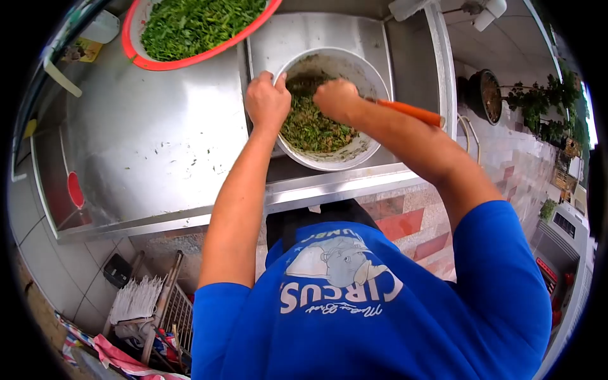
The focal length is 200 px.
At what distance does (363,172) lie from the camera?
0.53 m

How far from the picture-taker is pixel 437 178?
8.90 inches

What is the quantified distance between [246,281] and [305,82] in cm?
65.5

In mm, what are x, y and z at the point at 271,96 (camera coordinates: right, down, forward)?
(-65, -179, 323)

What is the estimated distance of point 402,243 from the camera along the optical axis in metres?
1.79

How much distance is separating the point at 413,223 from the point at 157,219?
79.46 inches

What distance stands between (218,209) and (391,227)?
1.67m

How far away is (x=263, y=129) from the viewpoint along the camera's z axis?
33.5 centimetres

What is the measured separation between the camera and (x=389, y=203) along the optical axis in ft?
5.09

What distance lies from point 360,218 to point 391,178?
0.16 m

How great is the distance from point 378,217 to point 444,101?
1261mm

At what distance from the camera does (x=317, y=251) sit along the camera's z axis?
10.63 inches

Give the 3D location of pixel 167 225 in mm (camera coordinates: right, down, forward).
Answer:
(-426, 98, 482)

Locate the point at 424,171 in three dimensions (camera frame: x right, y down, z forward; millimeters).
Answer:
(175, -32, 250)

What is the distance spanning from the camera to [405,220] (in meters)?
1.67

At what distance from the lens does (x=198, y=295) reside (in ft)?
0.71

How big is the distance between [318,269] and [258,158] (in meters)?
0.21

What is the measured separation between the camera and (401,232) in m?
1.76
